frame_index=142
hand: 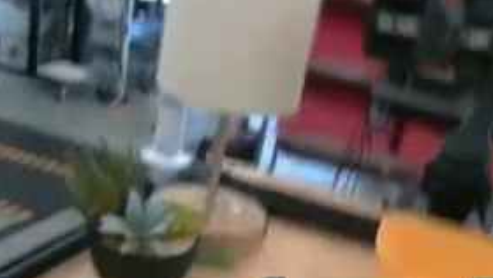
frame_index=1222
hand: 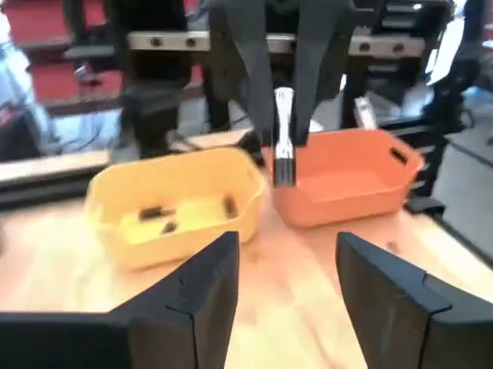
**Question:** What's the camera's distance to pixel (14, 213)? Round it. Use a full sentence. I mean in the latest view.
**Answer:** From the lens, pixel (14, 213) is about 53 cm away.

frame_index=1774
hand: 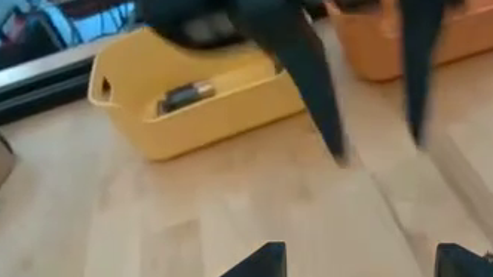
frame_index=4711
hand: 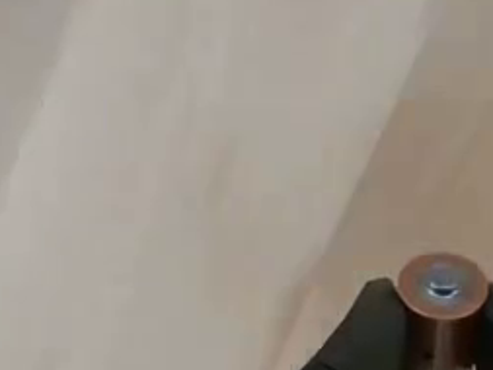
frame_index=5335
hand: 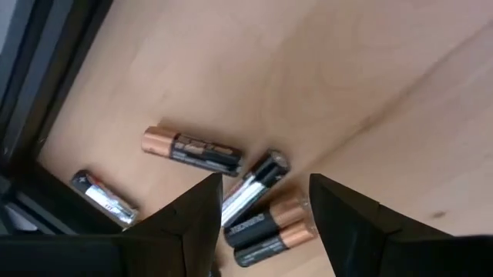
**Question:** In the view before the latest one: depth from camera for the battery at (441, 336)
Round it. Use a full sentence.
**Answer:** From the lens, the battery at (441, 336) is about 9 cm away.

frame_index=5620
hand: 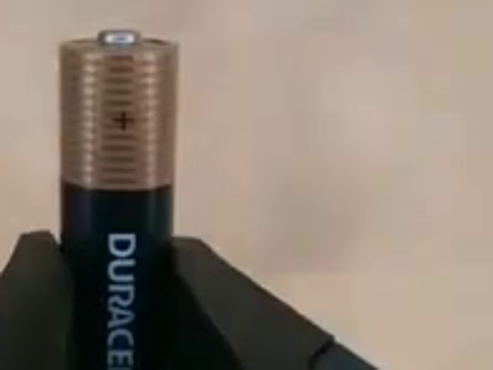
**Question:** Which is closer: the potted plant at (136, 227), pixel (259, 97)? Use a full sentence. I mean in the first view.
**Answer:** Checking the potted plant at (136, 227) against pixel (259, 97), the one with less depth is the potted plant at (136, 227).

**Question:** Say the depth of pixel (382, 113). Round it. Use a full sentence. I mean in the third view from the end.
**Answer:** The scene depth at pixel (382, 113) is 17 cm.

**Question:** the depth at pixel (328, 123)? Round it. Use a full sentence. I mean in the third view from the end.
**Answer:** The camera sees pixel (328, 123) at a depth of 18 cm.

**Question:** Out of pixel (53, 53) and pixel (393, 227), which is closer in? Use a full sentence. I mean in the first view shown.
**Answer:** In the comparison between pixel (53, 53) and pixel (393, 227), the closer to the camera is pixel (393, 227).

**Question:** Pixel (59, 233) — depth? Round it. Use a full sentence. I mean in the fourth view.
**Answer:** From where the picture was taken, pixel (59, 233) is about 20 cm away.

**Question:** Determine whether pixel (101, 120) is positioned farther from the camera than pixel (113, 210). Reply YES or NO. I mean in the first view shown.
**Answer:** YES.

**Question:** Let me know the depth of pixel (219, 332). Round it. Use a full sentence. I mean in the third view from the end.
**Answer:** The z-distance from the camera to pixel (219, 332) is 19 cm.

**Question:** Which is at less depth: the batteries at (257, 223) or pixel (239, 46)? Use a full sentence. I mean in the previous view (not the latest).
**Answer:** The nearer to the camera, of the batteries at (257, 223) and pixel (239, 46), is pixel (239, 46).

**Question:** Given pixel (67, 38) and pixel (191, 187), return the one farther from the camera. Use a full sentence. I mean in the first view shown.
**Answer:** As for pixel (67, 38) and pixel (191, 187), the farther away is pixel (67, 38).

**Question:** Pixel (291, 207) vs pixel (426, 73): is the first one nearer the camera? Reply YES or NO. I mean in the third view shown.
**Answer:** NO.

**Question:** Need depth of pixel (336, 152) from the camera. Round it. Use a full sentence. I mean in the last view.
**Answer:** The distance from the camera to pixel (336, 152) comes out to 24 cm.

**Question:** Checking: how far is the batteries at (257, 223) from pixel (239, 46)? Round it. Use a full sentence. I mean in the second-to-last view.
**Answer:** Measured in 3D, the distance from the batteries at (257, 223) to pixel (239, 46) is 8 cm.

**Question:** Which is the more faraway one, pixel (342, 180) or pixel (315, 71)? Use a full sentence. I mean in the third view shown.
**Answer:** Of pixel (342, 180) and pixel (315, 71), the camera is farther from pixel (342, 180).

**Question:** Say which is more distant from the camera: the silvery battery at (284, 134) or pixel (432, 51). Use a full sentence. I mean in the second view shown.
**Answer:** As for the silvery battery at (284, 134) and pixel (432, 51), the farther away is pixel (432, 51).

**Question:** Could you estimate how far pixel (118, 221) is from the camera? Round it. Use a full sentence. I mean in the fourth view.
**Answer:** Pixel (118, 221) appears at a camera distance of 19 cm.

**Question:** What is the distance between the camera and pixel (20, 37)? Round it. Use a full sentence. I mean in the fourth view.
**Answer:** The depth of pixel (20, 37) is 20 cm.

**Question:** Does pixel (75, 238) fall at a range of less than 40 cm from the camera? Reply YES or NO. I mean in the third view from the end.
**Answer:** YES.

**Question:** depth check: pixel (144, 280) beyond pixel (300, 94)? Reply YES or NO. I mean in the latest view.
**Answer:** NO.

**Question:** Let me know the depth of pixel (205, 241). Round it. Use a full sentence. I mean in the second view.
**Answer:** The camera is separated from pixel (205, 241) by 40 cm.

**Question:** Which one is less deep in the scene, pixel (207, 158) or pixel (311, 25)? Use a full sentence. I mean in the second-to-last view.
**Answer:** Of pixel (207, 158) and pixel (311, 25), the shallower in depth is pixel (311, 25).

